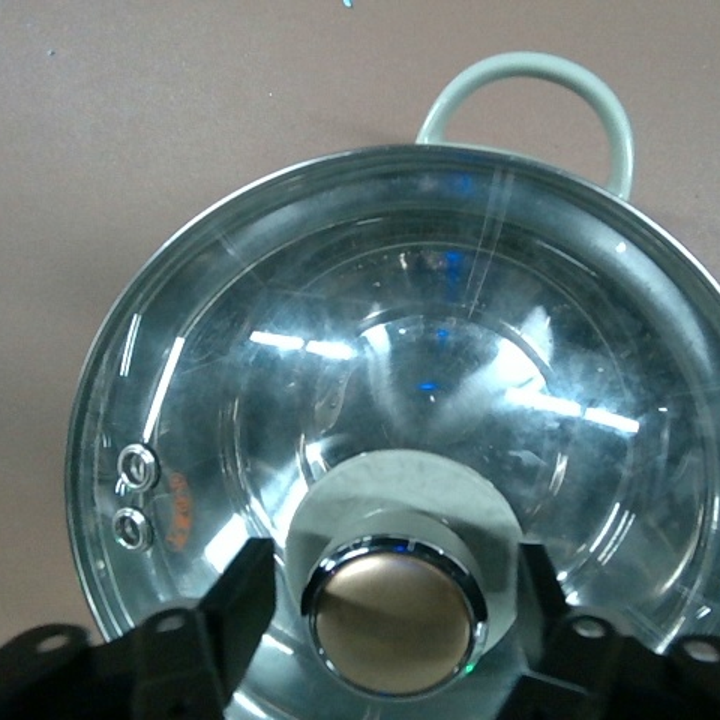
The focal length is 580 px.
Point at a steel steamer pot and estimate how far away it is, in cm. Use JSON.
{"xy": [405, 360], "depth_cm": 21.0}
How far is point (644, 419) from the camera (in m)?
0.201
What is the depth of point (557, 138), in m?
0.297
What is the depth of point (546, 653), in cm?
10.6
